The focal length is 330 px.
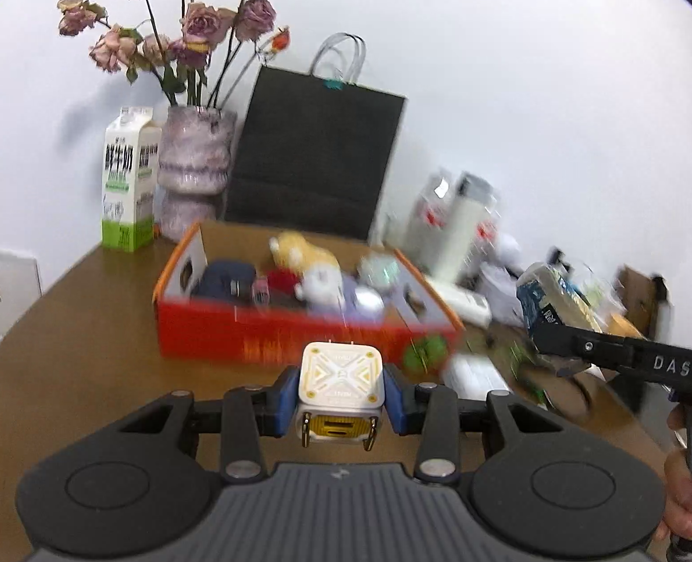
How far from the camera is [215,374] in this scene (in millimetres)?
294

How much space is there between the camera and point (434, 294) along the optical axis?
0.420m

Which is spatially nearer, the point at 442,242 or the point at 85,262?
the point at 85,262

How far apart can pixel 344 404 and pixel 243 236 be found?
39.9 cm

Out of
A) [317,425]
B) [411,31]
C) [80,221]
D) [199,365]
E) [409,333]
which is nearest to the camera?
[317,425]

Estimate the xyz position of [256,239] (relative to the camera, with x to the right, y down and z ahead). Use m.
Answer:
(-0.133, -0.062, 0.481)

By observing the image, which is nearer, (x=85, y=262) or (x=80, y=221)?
(x=85, y=262)

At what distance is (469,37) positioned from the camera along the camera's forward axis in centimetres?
51.6

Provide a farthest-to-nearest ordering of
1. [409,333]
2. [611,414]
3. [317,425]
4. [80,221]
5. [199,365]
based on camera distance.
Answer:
[80,221], [611,414], [409,333], [199,365], [317,425]

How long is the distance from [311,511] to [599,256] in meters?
1.100

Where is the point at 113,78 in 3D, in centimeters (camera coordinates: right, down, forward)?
(-47.0, -41.8, 45.9)

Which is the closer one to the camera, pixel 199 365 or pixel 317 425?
pixel 317 425

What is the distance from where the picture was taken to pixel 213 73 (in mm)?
441

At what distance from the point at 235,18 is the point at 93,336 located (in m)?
0.442

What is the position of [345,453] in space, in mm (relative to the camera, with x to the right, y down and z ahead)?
(0, 144, 252)

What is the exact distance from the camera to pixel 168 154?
0.454 metres

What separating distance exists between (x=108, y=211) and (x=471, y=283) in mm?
720

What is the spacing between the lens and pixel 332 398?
127 mm

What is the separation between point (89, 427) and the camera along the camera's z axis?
190mm

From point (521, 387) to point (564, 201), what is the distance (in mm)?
574

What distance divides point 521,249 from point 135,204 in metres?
0.836

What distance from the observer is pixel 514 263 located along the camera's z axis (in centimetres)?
69.9

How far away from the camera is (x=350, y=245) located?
20.54 inches
